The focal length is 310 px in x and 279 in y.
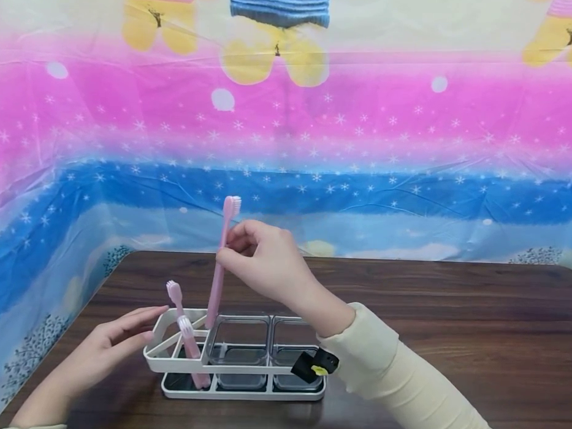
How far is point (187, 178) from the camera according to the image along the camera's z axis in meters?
0.602

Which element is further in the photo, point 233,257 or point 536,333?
point 536,333

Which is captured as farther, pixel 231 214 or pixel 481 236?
pixel 481 236

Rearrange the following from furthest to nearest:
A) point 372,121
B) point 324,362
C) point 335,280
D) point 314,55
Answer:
1. point 335,280
2. point 372,121
3. point 314,55
4. point 324,362

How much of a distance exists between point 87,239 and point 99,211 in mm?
66

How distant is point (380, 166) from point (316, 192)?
133 mm

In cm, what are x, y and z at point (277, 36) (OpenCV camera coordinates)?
(-1.3, -29.7, 46.4)

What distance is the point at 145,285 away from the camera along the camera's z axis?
60.5 cm

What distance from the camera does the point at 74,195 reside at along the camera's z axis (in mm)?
582

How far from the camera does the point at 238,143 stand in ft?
1.834

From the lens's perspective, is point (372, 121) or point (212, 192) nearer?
point (372, 121)

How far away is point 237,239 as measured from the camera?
0.347 meters

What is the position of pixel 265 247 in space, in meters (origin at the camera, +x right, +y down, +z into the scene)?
(-0.020, 0.036, 0.305)

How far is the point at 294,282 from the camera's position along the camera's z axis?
29.0 cm

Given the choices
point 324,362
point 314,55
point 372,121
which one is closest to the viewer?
point 324,362

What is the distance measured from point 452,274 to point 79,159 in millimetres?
780

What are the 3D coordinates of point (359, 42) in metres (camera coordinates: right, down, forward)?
(0.115, -0.299, 0.477)

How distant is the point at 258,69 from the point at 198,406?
55.0 cm

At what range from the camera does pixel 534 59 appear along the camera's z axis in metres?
0.483

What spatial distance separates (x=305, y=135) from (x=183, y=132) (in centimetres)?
21.6

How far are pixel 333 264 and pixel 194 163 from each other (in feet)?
1.198

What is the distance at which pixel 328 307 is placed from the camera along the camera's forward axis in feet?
0.939

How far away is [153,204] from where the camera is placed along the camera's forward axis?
0.640m
